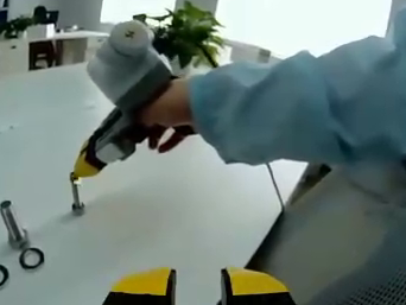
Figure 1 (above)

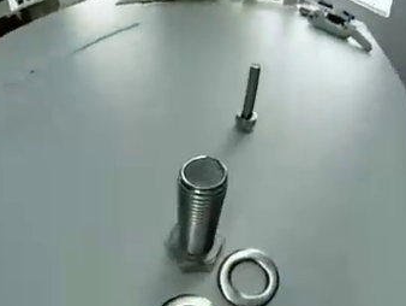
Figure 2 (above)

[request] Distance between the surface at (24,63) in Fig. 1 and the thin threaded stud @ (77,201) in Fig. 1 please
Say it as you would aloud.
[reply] three thousand twenty millimetres
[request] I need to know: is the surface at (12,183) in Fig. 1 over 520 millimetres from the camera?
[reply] no
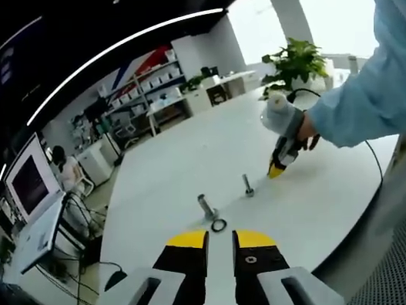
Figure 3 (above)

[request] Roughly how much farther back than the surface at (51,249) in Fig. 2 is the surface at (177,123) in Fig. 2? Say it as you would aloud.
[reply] ninety-six millimetres
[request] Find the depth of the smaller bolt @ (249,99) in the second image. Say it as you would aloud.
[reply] two hundred five millimetres
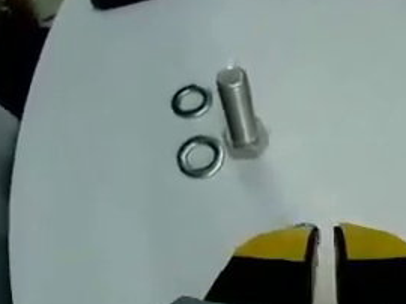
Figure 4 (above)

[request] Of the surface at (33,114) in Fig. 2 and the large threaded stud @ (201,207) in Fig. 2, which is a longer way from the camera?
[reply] the surface at (33,114) in Fig. 2
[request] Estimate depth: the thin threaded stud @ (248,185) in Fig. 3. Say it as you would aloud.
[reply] three hundred fifty-five millimetres
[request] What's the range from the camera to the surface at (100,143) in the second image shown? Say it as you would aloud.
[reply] two hundred one millimetres
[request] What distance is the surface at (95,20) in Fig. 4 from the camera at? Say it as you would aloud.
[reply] three hundred eighty-six millimetres
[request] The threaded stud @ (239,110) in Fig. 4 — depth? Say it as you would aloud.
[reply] one hundred ninety-one millimetres
